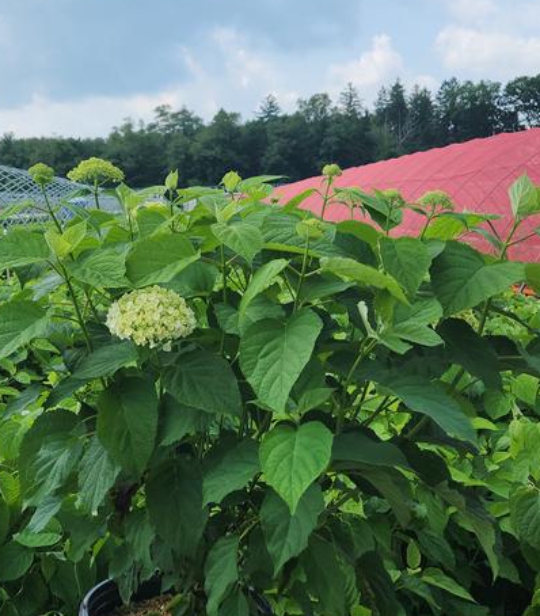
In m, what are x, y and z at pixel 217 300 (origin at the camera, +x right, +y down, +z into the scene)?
(-0.11, -0.02, 1.55)

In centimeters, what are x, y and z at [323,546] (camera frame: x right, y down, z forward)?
(9, 43, 147)

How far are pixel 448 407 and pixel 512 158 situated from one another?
44.7 feet

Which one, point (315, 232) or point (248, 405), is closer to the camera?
point (315, 232)

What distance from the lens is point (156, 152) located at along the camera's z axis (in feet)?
205

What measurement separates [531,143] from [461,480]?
13.0 m

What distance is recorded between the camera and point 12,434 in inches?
74.7

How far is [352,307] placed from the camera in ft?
4.60

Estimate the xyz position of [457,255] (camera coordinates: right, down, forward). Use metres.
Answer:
(0.33, -0.10, 1.36)

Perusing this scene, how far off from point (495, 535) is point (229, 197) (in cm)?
92

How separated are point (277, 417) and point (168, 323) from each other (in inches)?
16.5

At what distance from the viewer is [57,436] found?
4.89ft

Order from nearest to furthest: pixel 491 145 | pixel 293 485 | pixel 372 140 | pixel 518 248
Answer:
pixel 293 485
pixel 518 248
pixel 491 145
pixel 372 140

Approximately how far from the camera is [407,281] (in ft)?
4.13

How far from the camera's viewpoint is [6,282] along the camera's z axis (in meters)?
4.79

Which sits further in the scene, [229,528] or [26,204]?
[229,528]

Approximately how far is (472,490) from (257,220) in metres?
1.12

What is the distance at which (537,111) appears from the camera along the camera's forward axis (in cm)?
7108

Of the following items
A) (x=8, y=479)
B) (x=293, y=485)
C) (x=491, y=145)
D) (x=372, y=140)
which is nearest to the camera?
(x=293, y=485)

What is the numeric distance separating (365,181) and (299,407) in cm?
2124

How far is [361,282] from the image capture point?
4.35 ft

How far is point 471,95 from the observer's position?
71.1 metres
